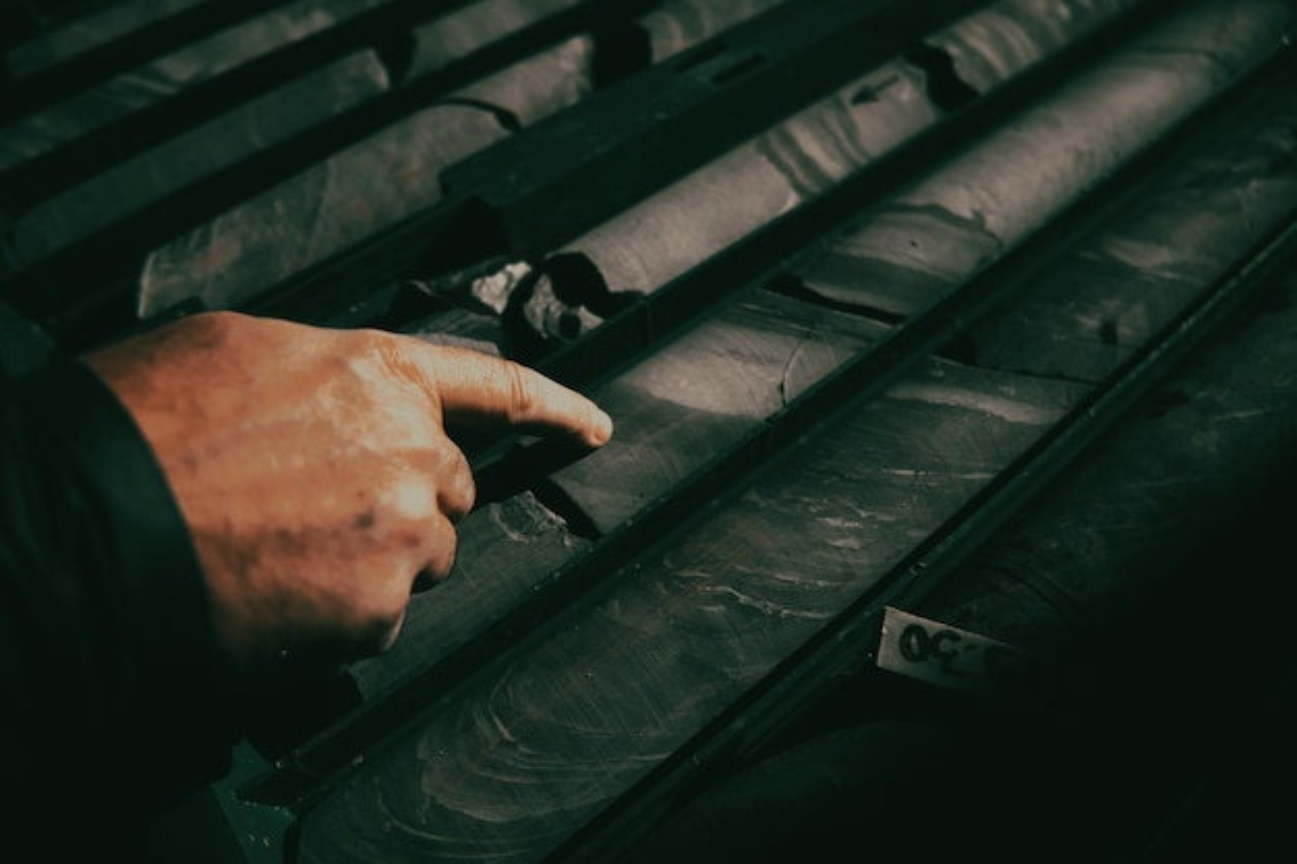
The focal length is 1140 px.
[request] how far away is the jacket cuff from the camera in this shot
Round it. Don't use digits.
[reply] thirty-seven centimetres
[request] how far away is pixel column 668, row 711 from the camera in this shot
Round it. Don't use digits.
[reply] forty-eight centimetres
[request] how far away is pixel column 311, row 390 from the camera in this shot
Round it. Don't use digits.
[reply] forty-two centimetres
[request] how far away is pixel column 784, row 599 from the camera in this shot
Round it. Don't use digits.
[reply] fifty-one centimetres
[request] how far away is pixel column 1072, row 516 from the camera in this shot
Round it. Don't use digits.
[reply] fifty-three centimetres
